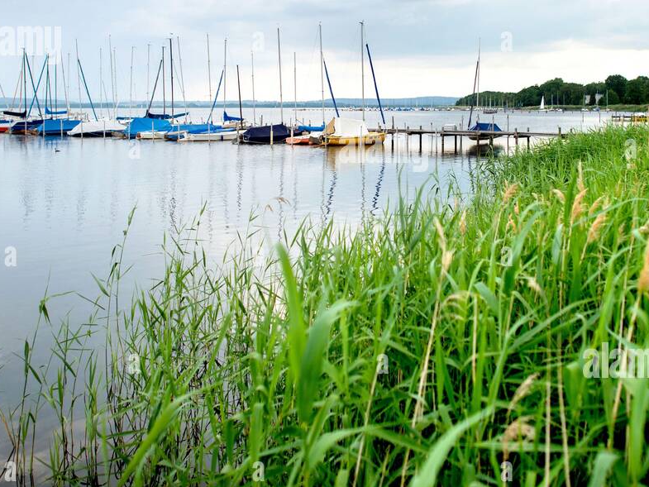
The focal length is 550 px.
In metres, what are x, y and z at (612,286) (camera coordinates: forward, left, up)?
(2.26, -1.22, -0.18)

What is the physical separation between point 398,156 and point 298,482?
48061mm

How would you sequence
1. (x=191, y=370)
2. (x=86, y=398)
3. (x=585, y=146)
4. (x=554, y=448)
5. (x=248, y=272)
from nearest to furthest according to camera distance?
(x=554, y=448) → (x=191, y=370) → (x=86, y=398) → (x=248, y=272) → (x=585, y=146)

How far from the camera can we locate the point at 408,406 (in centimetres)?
292

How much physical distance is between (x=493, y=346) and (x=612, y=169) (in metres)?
7.05

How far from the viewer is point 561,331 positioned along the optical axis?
121 inches

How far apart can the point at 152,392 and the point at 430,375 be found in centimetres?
214

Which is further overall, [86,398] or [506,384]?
[86,398]

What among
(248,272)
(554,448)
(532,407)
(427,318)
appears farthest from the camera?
(248,272)

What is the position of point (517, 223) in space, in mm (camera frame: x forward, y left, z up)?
(4745, -1700, 173)

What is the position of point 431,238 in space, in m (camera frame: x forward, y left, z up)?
(4.68, -0.92, 0.05)

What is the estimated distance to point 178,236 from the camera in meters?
15.1

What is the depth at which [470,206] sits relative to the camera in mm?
8504

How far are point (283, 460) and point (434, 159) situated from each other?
43704mm

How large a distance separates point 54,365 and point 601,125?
2551 cm

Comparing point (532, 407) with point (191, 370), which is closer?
point (532, 407)

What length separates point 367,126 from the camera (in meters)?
61.7

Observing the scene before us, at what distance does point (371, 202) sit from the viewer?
23392mm

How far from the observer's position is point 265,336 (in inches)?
169

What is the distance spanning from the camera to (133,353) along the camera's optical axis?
19.7ft

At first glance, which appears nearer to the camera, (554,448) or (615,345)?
(554,448)

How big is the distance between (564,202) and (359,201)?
2053 centimetres

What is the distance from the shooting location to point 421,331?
12.1 feet
